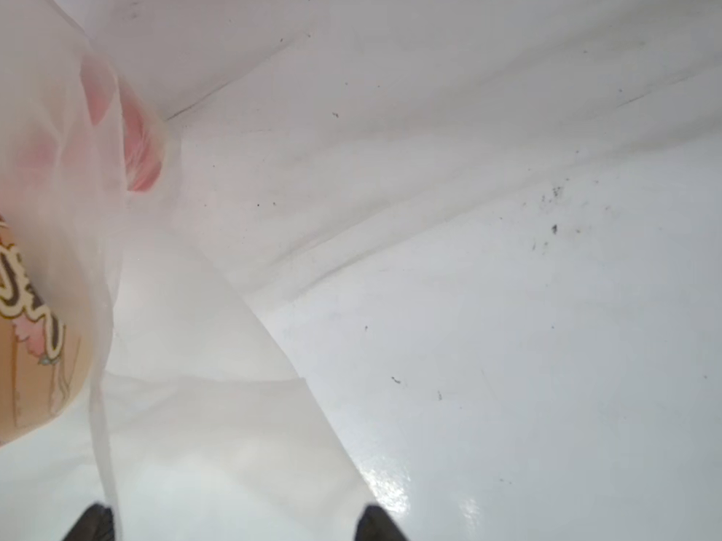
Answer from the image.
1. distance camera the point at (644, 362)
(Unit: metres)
Roughly 0.301 metres.
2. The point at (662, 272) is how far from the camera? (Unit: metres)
Approximately 0.298 metres.
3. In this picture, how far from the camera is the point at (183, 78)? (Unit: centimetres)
It's about 28.8 centimetres away.
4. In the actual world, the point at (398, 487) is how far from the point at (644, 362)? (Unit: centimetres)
~14.2 centimetres
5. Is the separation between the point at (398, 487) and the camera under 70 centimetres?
yes
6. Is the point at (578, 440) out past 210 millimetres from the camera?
yes
